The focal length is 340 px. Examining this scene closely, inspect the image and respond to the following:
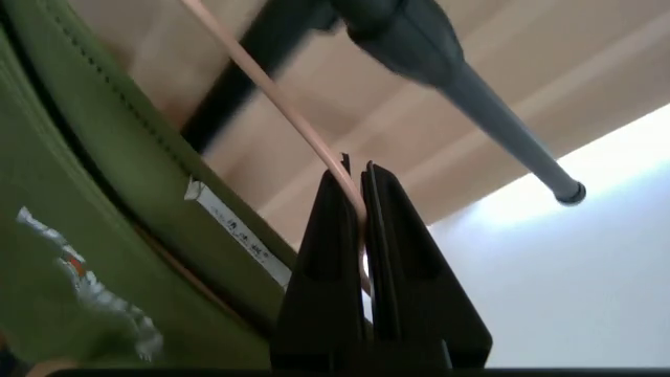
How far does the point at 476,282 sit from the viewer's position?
760mm

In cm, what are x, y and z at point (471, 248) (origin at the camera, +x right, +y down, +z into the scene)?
(31.7, 13.3, 78.3)

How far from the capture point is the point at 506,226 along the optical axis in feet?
2.412

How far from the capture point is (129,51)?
38.0 centimetres

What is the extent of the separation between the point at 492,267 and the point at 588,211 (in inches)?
8.48

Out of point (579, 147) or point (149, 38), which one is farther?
point (579, 147)

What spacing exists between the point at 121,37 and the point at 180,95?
0.117 metres

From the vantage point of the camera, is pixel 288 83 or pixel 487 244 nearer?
pixel 288 83

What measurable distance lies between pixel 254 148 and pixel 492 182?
52.5cm

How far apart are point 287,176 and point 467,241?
17.33 inches

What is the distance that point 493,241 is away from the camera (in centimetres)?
75.0

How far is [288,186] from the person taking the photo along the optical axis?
73.1 centimetres

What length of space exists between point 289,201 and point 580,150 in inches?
23.99

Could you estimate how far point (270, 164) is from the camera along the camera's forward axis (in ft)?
2.147

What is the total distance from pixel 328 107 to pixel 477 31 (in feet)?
0.766

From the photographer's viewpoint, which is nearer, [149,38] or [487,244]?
[149,38]

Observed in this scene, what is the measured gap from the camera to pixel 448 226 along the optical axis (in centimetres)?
82.9

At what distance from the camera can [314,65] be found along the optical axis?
46.5cm

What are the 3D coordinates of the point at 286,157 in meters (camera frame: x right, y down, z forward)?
(-0.088, -0.062, 0.642)

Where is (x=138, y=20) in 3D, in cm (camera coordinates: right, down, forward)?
(-20.0, -17.5, 34.7)

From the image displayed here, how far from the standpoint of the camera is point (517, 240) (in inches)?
28.24
